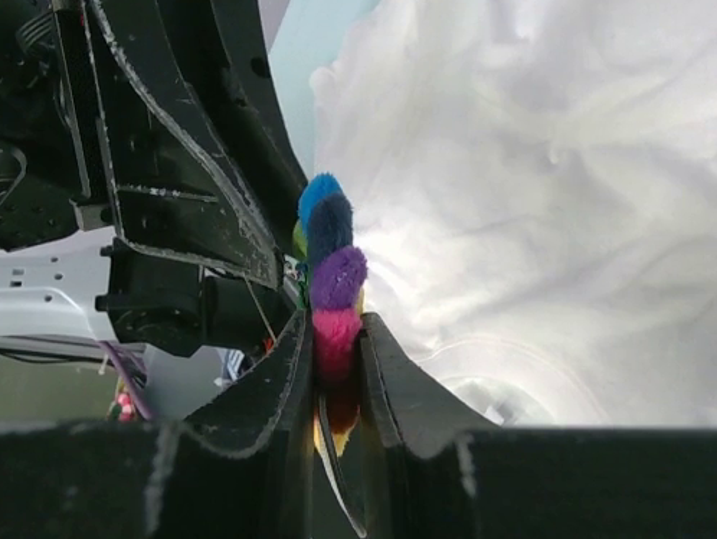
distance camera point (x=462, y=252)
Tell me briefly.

I'd say 13.8 in.

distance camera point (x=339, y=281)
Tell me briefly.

I'd say 4.8 in.

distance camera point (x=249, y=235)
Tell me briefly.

I'd say 6.9 in.

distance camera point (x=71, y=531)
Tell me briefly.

I'd say 1.2 in.

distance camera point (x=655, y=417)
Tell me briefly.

I'd say 9.4 in.

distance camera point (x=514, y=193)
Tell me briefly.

I'd say 12.8 in.

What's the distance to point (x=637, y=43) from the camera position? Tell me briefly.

11.0 in or so.

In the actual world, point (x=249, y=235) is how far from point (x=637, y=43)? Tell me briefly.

Somewhere around 8.9 in.

